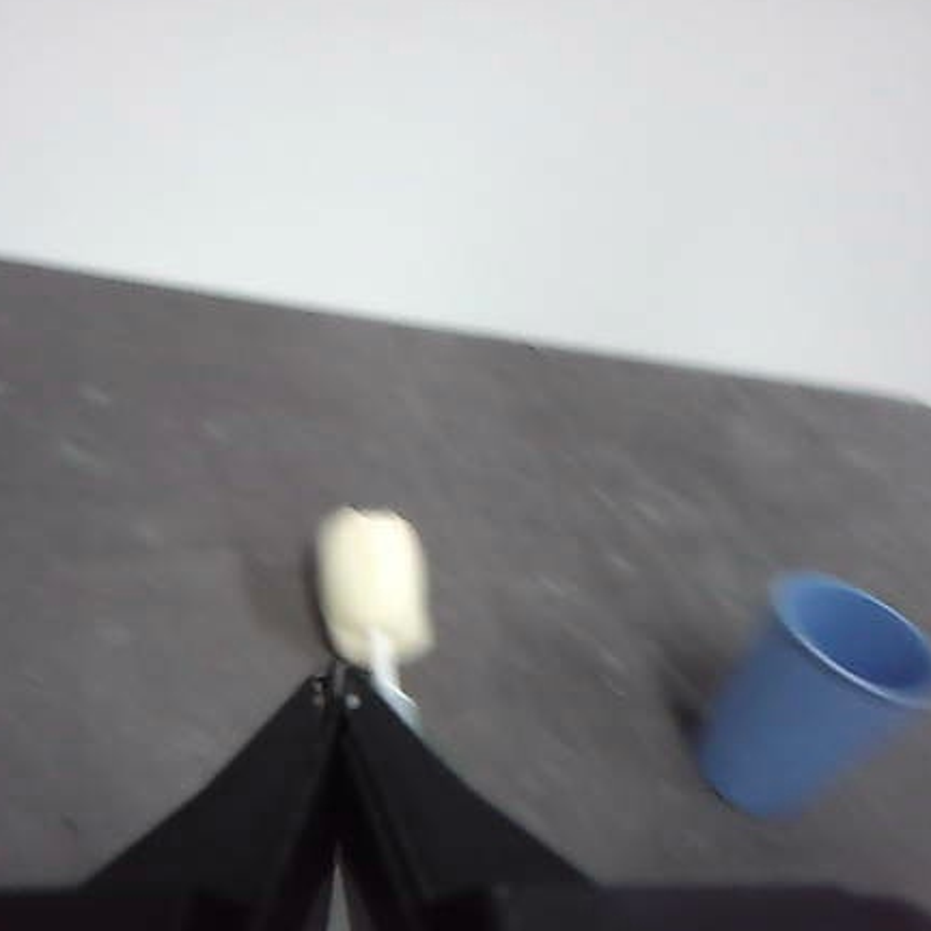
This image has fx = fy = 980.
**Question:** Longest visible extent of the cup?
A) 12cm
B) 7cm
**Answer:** A) 12cm

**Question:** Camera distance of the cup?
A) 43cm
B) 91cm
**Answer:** A) 43cm

